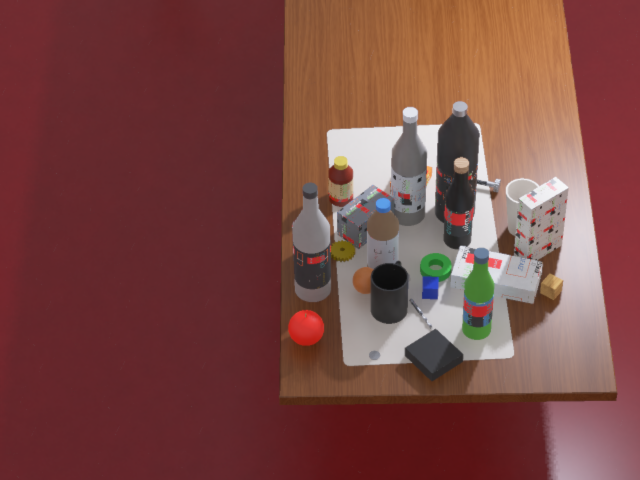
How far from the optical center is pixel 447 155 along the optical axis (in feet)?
13.077

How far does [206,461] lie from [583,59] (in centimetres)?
171.4

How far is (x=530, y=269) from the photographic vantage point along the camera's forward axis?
13.085ft

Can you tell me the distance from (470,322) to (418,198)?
1.109ft

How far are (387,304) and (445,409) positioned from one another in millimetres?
736

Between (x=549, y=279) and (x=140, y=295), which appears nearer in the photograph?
(x=549, y=279)

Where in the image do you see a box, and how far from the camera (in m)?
(541, 220), 3.971 m

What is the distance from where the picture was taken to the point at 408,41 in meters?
4.543

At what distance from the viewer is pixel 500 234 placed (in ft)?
13.495

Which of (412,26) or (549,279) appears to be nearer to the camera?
(549,279)

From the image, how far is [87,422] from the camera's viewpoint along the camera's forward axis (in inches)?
179.38

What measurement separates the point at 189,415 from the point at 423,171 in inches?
36.97

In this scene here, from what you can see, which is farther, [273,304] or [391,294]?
[273,304]

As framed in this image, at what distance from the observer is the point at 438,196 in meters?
4.097

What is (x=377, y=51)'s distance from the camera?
4.521m

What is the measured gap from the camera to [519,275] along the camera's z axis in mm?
3977

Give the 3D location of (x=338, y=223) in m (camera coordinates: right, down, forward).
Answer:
(0.039, -0.035, 4.089)

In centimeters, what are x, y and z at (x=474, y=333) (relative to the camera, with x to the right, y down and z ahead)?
(31.5, 19.0, 389.9)
